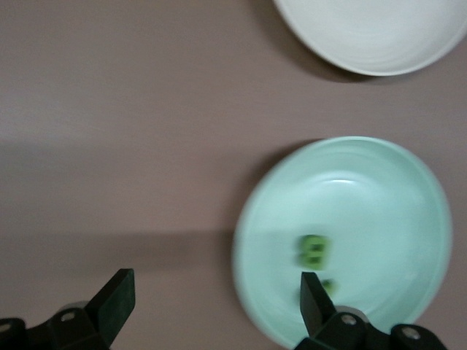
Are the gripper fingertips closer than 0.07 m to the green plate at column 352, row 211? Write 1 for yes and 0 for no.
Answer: 0
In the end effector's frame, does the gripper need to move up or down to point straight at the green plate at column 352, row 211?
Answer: up
